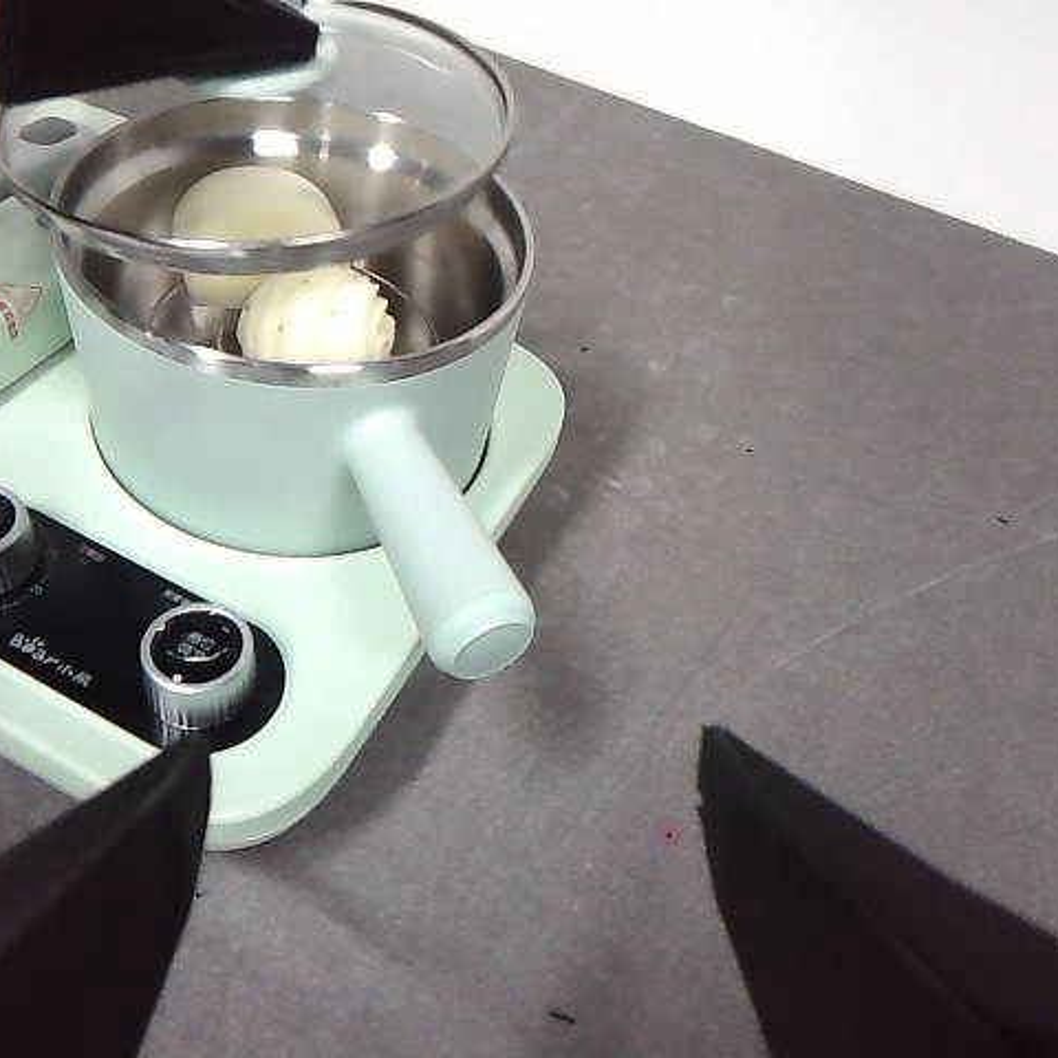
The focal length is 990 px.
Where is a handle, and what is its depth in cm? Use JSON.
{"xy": [433, 554], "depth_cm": 27.1}
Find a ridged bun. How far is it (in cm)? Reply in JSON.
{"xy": [316, 320], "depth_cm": 33.1}
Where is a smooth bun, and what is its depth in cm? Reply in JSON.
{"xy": [256, 210], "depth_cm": 35.5}
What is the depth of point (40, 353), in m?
0.380
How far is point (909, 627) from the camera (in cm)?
43.9
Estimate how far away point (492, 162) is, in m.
0.325
